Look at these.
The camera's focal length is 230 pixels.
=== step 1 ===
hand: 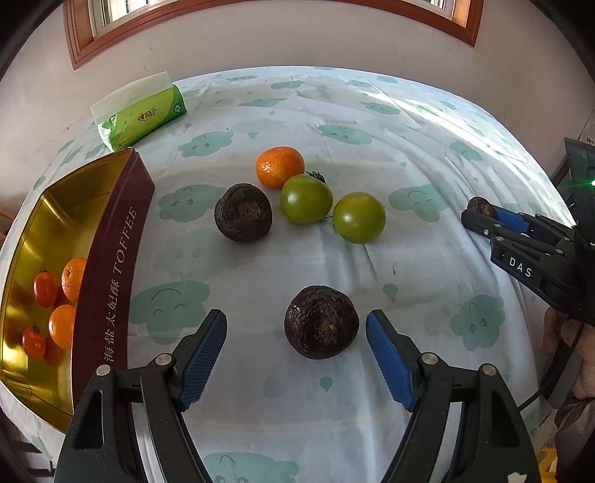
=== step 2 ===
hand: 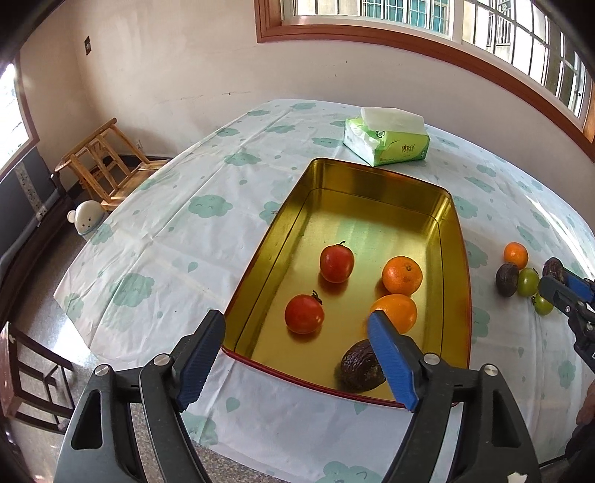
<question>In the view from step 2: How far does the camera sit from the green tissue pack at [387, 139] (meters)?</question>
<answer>0.305 meters.</answer>
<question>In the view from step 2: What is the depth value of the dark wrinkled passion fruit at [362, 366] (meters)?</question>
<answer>0.136 meters.</answer>
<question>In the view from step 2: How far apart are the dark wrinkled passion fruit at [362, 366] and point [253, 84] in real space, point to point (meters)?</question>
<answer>1.092 meters.</answer>
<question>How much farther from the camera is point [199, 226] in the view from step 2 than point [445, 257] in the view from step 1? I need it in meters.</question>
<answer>0.106 meters.</answer>
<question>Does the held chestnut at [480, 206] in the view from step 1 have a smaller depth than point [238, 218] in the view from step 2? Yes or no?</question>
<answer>Yes.</answer>
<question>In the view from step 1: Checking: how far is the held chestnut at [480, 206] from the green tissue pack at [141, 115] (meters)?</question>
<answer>0.428 meters.</answer>
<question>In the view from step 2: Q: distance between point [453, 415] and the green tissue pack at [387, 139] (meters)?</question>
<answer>0.366 meters.</answer>
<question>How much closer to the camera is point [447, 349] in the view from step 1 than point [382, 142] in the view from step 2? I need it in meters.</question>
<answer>0.187 meters.</answer>
